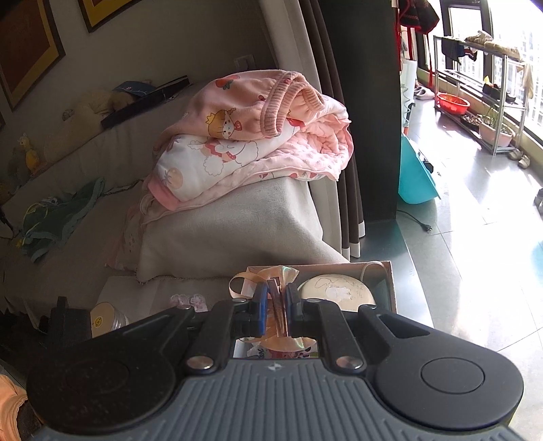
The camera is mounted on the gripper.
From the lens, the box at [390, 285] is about 28.2 centimeters away.
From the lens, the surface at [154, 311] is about 39.9 centimeters away.
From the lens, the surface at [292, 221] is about 31.2 centimeters away.
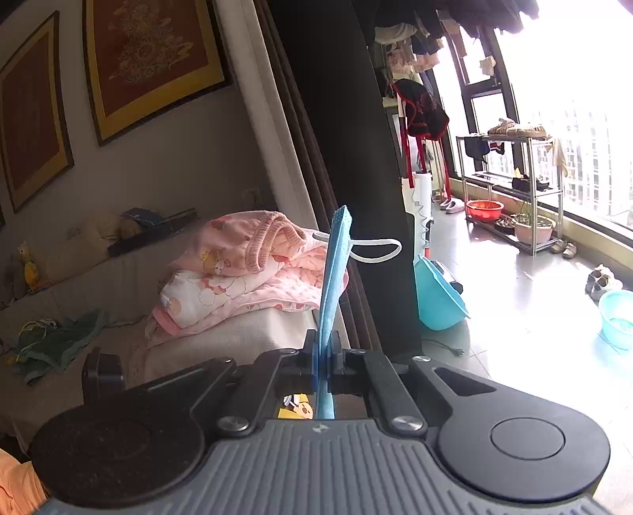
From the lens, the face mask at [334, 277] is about 12.9 centimeters away.
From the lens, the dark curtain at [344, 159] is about 78.4 centimeters away.
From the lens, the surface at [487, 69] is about 159.2 centimeters away.
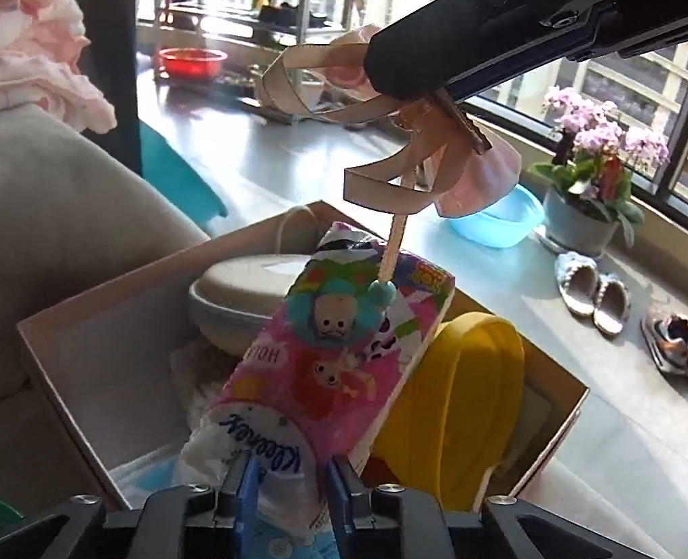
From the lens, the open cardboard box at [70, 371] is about 22.3 centimeters away.
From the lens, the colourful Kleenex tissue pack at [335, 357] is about 16.3 centimeters away.
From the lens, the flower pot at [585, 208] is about 139.0 centimeters away.
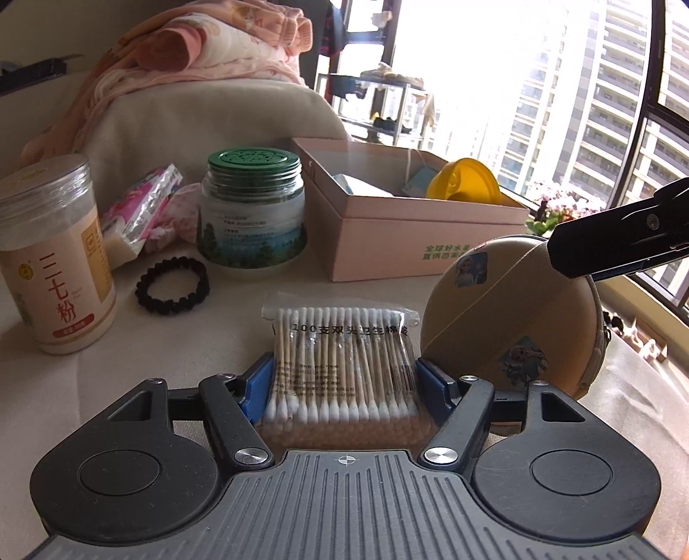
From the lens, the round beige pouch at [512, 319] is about 11.0 centimeters away.
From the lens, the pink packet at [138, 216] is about 18.9 centimeters away.
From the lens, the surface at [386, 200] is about 20.6 centimeters away.
